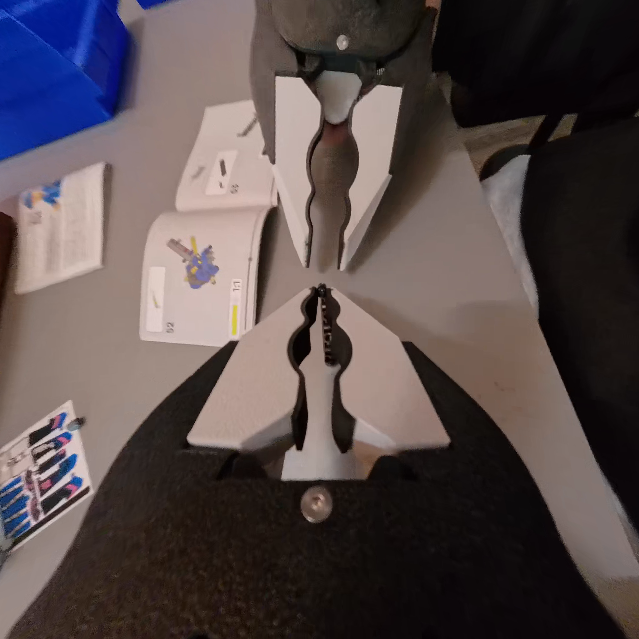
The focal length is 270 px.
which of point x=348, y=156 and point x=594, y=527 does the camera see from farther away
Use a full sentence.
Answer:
Between point x=348, y=156 and point x=594, y=527, the object deeper in the scene is point x=348, y=156.
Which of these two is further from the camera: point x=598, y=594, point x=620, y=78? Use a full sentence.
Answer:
Checking point x=598, y=594 against point x=620, y=78, the farther from the camera turns out to be point x=620, y=78.
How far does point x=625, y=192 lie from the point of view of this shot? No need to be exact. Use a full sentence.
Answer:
The distance between the lens and point x=625, y=192 is 18 cm.
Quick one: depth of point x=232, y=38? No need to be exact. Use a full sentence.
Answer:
Looking through the camera, point x=232, y=38 is about 32 cm away.
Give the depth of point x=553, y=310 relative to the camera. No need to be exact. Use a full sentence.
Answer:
Point x=553, y=310 sits 19 cm from the camera.
